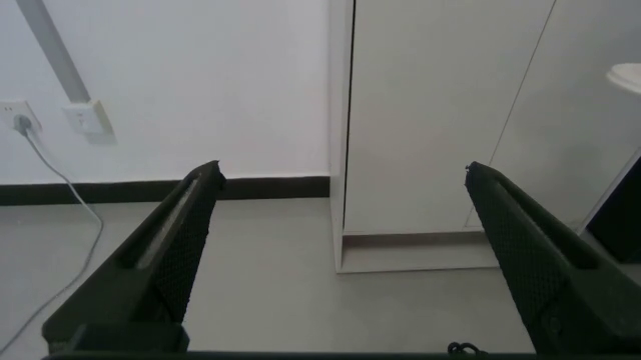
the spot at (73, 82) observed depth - 58.6 cm
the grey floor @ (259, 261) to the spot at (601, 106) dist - 58.5 cm
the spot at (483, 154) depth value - 44.9 cm
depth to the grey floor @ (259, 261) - 64.2 cm
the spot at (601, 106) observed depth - 40.9 cm
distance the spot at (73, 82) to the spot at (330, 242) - 56.2 cm
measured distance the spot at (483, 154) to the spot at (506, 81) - 10.4 cm
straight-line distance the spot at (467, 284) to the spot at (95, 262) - 71.6 cm
